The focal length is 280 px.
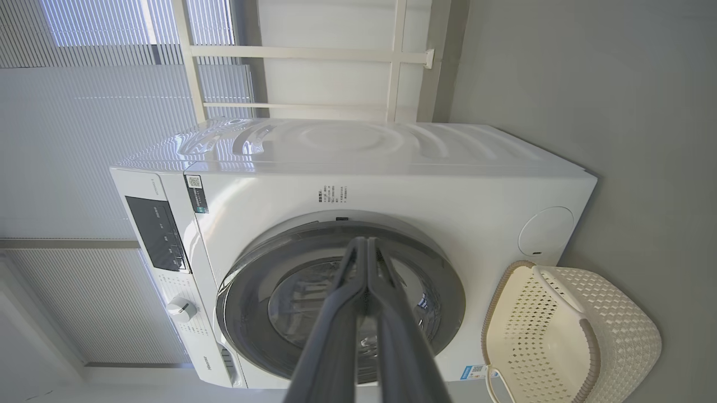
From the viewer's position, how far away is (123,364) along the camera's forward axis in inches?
77.61

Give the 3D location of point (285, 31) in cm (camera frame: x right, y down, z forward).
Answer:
(-26.9, -63.1, 100.6)

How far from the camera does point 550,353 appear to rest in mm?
534

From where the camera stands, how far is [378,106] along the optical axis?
1.108 metres

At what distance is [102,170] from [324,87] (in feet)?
3.814

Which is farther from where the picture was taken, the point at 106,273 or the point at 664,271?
the point at 106,273

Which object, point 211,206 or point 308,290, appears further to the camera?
point 308,290

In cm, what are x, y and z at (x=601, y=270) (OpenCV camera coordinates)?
(38.6, 11.1, 42.2)

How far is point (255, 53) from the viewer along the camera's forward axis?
940 millimetres

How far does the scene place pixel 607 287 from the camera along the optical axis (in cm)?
38.3

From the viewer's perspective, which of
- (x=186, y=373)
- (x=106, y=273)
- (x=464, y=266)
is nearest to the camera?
(x=464, y=266)

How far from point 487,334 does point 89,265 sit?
2060 mm

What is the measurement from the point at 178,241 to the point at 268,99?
2.603 ft

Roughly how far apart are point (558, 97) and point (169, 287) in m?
0.837

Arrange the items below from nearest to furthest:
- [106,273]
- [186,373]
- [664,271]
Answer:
1. [664,271]
2. [106,273]
3. [186,373]

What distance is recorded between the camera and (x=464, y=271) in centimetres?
49.5

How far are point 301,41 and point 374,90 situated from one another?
330 millimetres

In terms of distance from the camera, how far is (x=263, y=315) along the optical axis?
49.8cm

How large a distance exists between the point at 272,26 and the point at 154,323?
6.318 feet

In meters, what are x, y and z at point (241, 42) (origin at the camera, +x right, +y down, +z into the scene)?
(-0.442, -0.600, 1.022)

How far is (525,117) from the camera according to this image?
0.616 meters

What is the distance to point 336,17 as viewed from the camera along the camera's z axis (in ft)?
3.206

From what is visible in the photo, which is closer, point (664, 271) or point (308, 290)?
point (664, 271)
